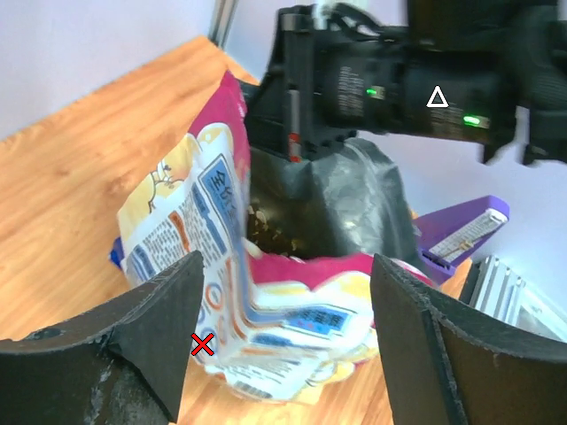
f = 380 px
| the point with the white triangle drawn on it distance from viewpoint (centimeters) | 20.9 |
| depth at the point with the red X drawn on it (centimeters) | 31.3 |
